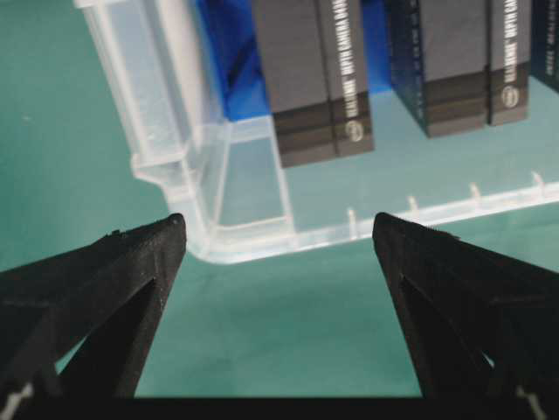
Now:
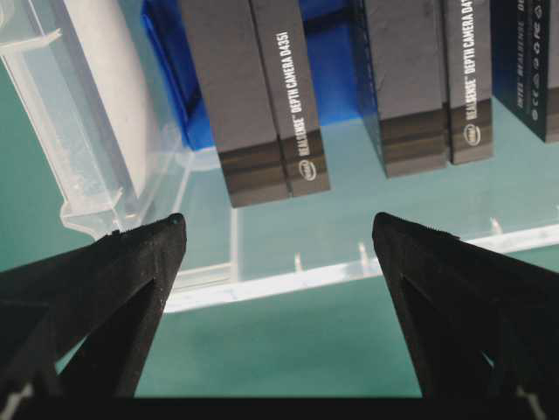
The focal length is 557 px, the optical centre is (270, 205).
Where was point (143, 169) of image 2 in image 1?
[199, 131]
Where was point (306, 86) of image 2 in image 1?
[358, 48]
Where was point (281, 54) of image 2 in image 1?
[336, 18]
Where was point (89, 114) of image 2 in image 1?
[164, 67]
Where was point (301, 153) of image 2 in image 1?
[349, 114]
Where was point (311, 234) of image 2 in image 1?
[360, 191]
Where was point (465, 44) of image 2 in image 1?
[507, 9]
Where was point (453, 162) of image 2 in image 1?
[491, 123]
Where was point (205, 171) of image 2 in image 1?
[246, 142]
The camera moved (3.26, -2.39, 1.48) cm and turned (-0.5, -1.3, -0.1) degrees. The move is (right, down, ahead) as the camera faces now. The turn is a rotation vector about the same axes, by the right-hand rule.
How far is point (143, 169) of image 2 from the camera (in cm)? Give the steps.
Same point in image 1: (199, 131)
Lens distortion: small
Corrected for the turn = (199, 131) rotated by (0.5, 1.3, 0.1) degrees = (212, 126)
Shift in x = 212 - 143 = 69 px
Pixels from centre = 212 - 270 = -58 px
Depth = (focal length * move right - pixels from centre * move ahead) / shift = (557 * 3.26 - (-58) * 1.48) / 69 = (1815.82 - (-85.84)) / 69 = 1901.66 / 69 = 27.6 cm
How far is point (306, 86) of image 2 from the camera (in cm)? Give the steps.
Same point in image 1: (358, 48)
Lens distortion: small
Corrected for the turn = (358, 48) rotated by (0.5, 1.3, 0.1) degrees = (372, 42)
Shift in x = 372 - 306 = 66 px
Pixels from centre = 372 - 270 = 102 px
Depth = (focal length * move right - pixels from centre * move ahead) / shift = (557 * 3.26 - 102 * 1.48) / 66 = (1815.82 - 150.96) / 66 = 1664.86 / 66 = 25.2 cm
